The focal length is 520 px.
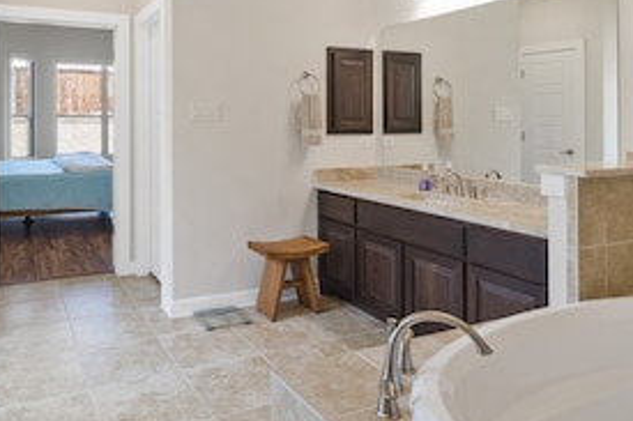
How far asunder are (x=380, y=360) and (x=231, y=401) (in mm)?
977

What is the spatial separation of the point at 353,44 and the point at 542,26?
4.14 feet

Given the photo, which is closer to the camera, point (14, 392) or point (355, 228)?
point (14, 392)

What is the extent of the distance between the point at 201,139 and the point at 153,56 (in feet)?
3.01

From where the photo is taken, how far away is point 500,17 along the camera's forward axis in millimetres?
2886

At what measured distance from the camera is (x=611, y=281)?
226 centimetres

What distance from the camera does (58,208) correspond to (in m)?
5.04

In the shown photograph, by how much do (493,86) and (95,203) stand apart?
4.04 meters

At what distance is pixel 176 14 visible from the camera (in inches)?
114

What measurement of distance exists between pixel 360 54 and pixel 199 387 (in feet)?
7.68

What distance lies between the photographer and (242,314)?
332cm

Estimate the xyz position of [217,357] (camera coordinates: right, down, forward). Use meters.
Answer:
(-0.54, 0.71, 2.78)

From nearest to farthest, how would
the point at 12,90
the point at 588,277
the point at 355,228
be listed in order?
the point at 588,277
the point at 355,228
the point at 12,90

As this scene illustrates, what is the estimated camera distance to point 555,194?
2173 mm

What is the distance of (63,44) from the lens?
6.89m

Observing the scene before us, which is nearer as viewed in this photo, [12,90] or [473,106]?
[473,106]

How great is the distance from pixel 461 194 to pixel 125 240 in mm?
2409

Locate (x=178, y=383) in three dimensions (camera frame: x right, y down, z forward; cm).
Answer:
(-66, 76, 252)

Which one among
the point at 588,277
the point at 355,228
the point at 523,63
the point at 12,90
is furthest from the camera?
the point at 12,90

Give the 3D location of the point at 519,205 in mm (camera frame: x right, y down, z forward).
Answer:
(989, -67, 2939)

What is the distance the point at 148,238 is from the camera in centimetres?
397

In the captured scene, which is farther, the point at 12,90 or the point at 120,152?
the point at 12,90

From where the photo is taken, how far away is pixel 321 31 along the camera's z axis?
345 centimetres
